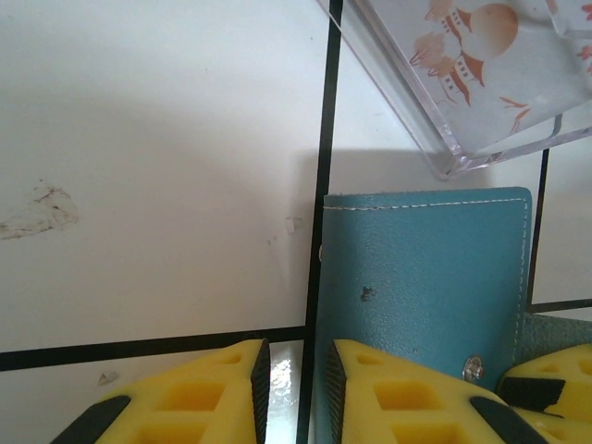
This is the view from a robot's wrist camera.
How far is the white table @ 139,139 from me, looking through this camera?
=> about 7.9 centimeters
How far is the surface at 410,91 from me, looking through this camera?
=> about 10.4 centimeters
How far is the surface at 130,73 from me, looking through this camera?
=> about 7.7 centimeters
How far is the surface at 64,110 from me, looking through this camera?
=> about 7.2 centimeters
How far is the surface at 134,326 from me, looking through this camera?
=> about 8.2 centimeters
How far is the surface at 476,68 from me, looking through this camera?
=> about 9.2 centimeters
